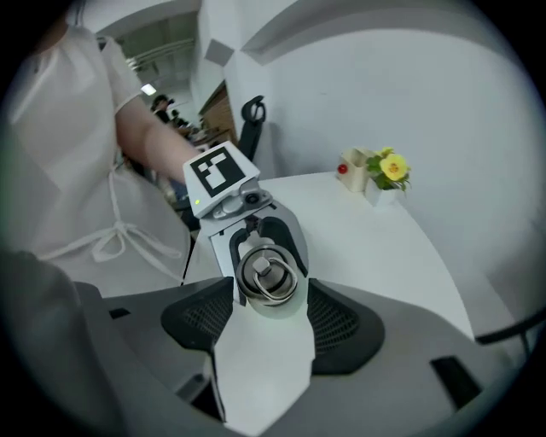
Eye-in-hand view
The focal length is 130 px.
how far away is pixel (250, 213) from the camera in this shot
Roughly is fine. 17 cm, roughly.
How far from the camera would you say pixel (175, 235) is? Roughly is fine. That's 27 cm.
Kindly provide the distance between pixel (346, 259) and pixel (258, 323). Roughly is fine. 21 cm
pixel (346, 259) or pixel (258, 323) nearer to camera Pixel (258, 323) is closest.
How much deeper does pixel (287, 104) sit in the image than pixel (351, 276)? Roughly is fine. 48 cm more distance.
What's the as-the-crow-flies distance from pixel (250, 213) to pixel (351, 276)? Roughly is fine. 22 cm
